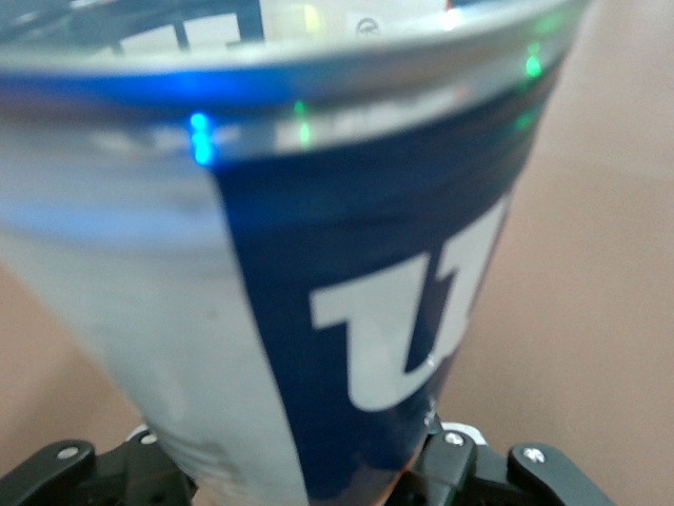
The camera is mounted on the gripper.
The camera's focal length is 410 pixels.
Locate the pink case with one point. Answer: No pink case in this image.
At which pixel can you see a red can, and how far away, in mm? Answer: Not in the image.
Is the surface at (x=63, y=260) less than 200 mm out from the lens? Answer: Yep.
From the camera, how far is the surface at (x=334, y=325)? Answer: 78 mm.
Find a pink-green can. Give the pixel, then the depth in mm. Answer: Not found.
